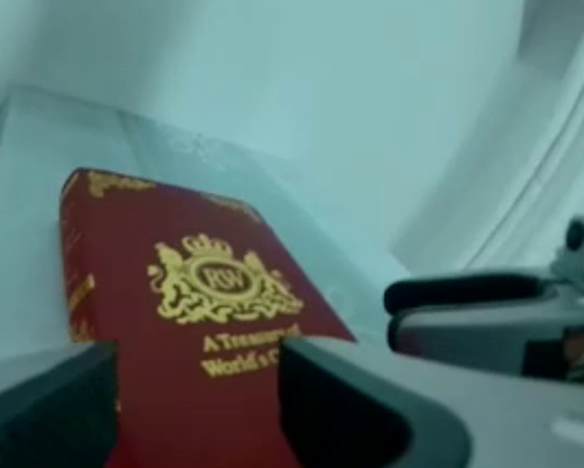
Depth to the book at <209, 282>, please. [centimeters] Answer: Approximately 19.7 centimeters.
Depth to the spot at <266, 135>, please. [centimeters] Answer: Approximately 67.7 centimeters.
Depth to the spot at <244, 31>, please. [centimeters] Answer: Approximately 49.6 centimeters.
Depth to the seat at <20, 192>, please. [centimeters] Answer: Approximately 20.4 centimeters.
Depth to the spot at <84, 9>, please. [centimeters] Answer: Approximately 31.7 centimeters.
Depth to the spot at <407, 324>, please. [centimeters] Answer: Approximately 21.1 centimeters.
